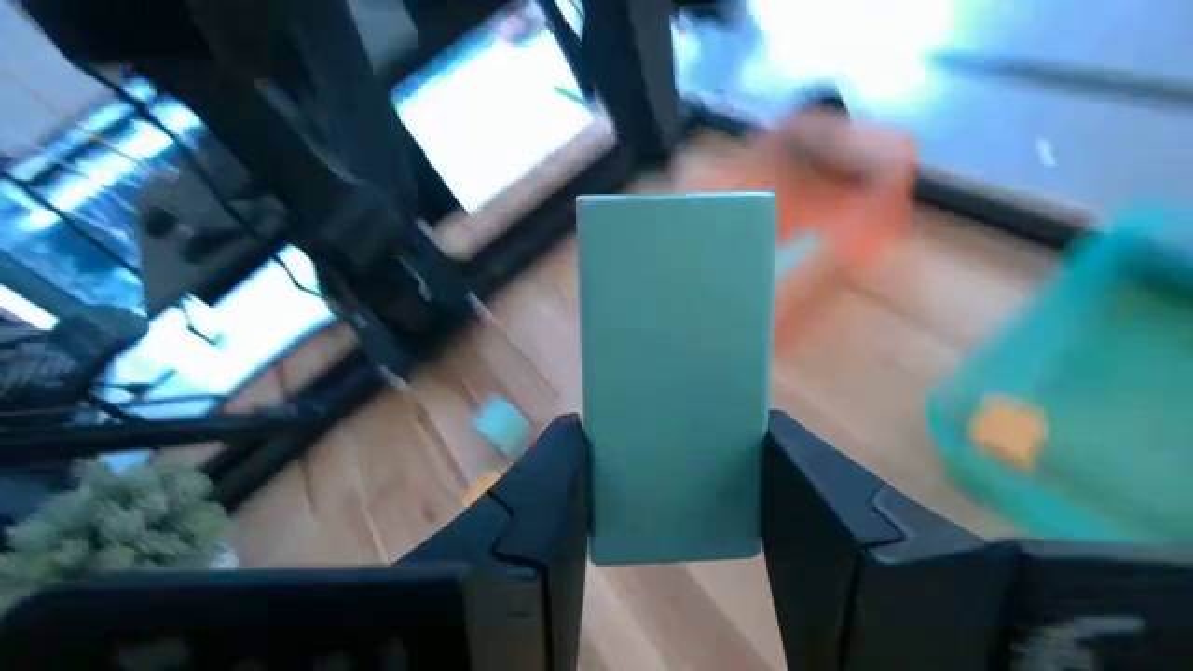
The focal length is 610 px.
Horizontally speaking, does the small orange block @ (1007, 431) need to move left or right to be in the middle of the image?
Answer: left
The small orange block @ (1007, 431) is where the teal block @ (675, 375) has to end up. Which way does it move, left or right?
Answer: right
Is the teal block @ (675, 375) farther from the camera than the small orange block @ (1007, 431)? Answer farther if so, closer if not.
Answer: closer
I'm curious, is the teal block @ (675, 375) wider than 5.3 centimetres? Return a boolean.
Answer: false
